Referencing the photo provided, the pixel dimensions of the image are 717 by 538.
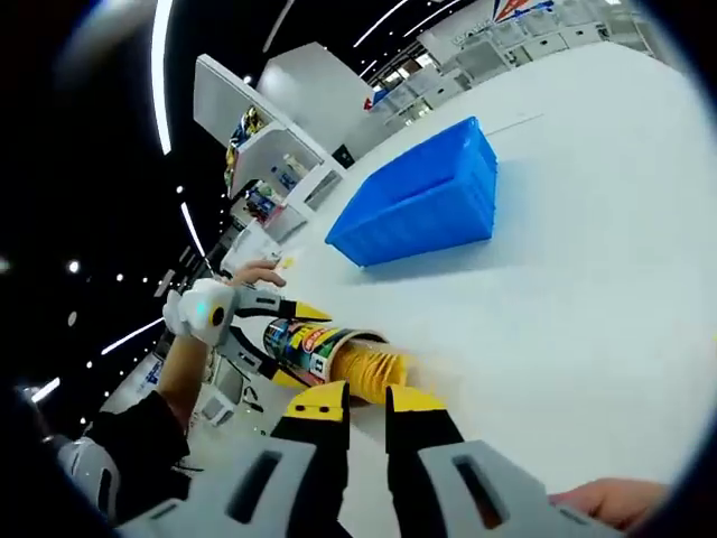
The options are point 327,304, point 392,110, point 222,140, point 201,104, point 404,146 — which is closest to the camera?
point 327,304

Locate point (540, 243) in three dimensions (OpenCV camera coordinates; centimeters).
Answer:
(14.3, -2.2, 16.0)

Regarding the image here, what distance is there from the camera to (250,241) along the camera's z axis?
3.591ft

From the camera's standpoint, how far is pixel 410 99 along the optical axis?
2.044 metres

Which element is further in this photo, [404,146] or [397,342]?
[404,146]

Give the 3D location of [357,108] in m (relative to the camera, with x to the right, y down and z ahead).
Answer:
(-0.164, -2.159, 2.616)

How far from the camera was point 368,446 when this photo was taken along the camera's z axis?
0.157 meters

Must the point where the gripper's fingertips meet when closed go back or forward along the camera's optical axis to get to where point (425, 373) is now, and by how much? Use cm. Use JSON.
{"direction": "forward", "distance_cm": 4.5}

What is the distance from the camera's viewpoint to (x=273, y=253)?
42.44 inches

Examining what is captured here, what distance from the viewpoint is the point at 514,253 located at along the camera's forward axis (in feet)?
0.580

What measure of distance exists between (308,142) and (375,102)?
171.4 centimetres

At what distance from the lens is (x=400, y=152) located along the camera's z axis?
27.71 inches

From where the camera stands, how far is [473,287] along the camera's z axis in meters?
0.193

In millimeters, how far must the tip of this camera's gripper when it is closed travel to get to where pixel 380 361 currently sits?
23

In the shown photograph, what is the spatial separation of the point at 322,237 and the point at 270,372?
50.7 centimetres

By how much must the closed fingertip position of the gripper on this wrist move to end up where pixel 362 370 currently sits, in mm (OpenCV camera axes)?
(-17, 14, 25)

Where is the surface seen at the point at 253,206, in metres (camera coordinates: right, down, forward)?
(-0.761, -0.412, 1.371)

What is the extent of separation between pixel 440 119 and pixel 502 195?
613mm

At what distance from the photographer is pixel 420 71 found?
5.821ft

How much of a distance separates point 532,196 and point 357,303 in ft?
0.829

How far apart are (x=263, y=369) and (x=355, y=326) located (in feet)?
0.426

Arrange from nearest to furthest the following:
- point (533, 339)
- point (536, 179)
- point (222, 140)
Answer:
point (533, 339) < point (536, 179) < point (222, 140)

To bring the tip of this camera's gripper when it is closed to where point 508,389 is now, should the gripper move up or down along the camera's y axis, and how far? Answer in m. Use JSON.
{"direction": "down", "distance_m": 0.020}

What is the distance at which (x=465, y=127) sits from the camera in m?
0.254

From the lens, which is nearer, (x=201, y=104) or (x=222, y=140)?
(x=201, y=104)

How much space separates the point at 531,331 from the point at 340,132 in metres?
3.056

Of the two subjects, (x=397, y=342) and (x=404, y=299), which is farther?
(x=404, y=299)
